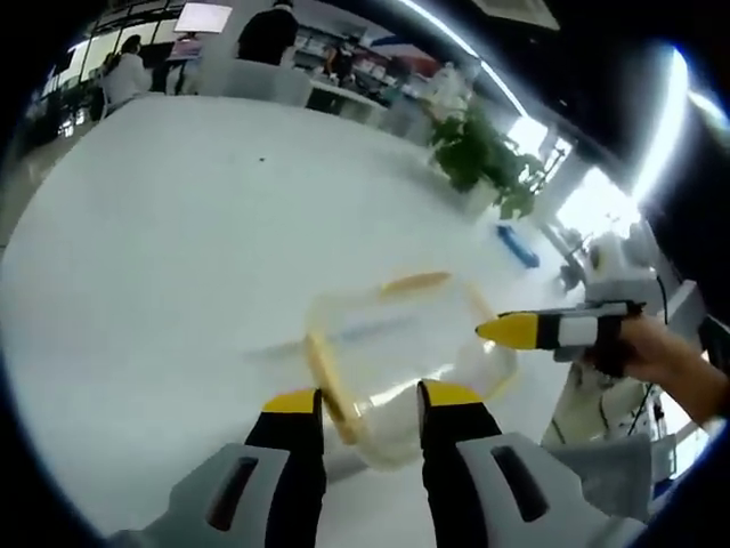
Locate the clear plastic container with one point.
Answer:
(399, 354)

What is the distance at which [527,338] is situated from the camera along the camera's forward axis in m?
0.15

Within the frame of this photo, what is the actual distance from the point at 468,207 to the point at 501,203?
0.462 ft

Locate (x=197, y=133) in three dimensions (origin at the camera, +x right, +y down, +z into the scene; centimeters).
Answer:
(-36.8, -30.0, 34.4)

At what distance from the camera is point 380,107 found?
233.9 cm

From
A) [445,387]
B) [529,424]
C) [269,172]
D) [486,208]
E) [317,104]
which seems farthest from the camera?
[317,104]

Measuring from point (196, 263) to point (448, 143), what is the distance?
2.235 feet

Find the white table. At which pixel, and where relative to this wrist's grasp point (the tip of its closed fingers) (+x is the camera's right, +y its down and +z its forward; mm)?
(170, 285), offset (-175, -41, 34)

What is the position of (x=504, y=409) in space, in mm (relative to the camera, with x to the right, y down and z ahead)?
(163, 164, 230)

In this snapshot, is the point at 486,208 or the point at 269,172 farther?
the point at 486,208

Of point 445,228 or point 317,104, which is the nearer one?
point 445,228

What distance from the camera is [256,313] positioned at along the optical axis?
0.19 m

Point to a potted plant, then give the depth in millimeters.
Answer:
[485,153], 529 millimeters

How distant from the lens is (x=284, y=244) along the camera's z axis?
255mm

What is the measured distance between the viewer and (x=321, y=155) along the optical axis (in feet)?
1.57

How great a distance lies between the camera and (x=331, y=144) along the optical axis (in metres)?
0.56

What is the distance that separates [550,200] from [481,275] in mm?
4605

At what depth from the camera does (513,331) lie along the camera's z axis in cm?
16.0

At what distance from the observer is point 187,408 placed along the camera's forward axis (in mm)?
110

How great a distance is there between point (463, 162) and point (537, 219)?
14.058ft
